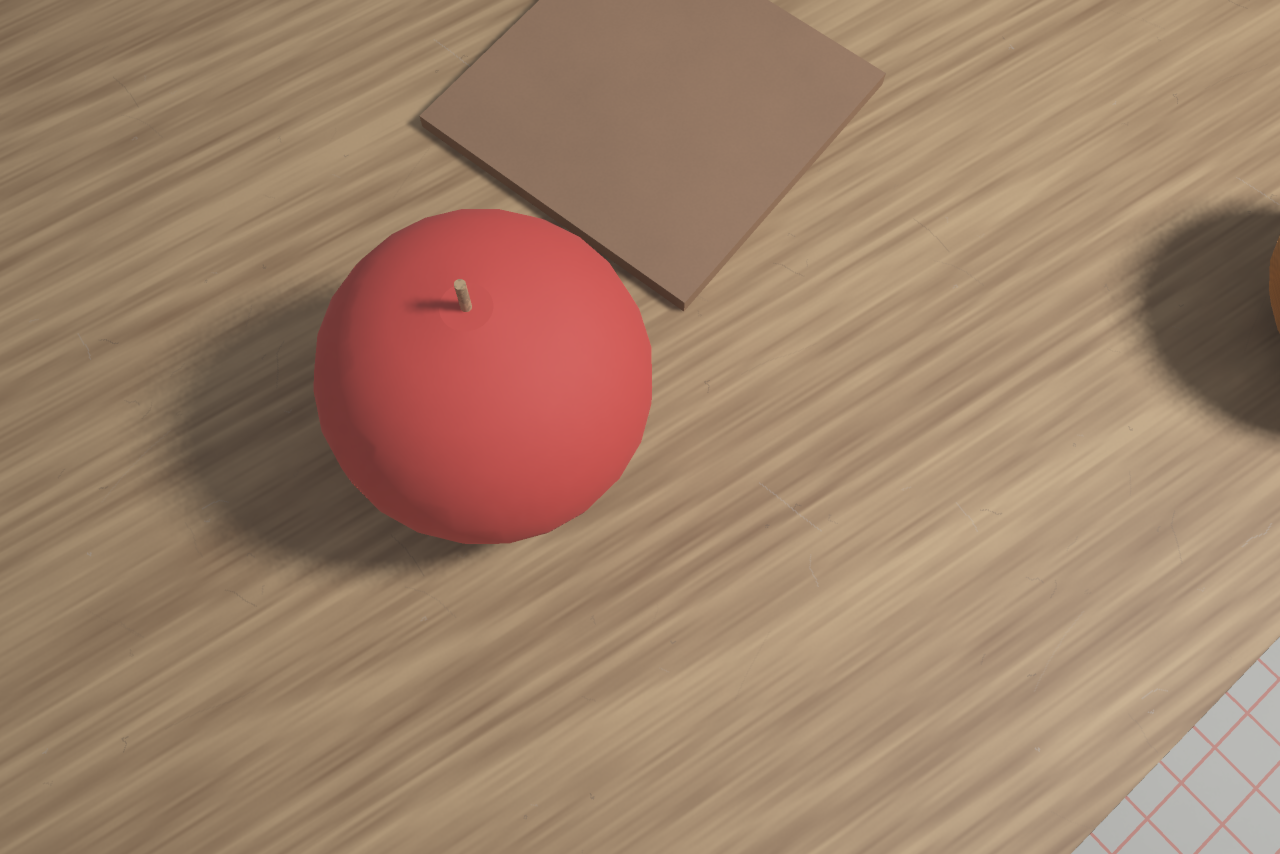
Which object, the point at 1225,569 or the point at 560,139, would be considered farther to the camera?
the point at 560,139

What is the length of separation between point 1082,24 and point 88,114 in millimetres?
309

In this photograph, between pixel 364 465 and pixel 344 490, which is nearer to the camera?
pixel 364 465

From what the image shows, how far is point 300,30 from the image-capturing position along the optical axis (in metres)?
0.374

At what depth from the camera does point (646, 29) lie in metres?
0.368

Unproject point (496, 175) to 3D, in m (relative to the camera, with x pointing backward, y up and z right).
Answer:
(-0.352, 0.074, -0.042)

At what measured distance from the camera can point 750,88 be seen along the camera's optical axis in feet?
1.182

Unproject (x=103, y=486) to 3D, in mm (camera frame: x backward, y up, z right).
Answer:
(-319, -16, -144)

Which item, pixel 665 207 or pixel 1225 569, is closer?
pixel 1225 569

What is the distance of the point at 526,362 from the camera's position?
0.832 ft

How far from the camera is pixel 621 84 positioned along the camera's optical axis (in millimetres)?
361

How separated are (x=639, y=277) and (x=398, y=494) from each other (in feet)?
0.359

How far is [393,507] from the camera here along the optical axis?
0.890 ft

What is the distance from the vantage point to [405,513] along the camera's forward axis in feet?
0.887

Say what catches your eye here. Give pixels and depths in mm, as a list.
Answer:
- tile [655,123]: 356 mm

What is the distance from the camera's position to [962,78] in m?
0.369

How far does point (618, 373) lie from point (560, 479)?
0.088 feet

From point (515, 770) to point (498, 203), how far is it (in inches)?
6.37
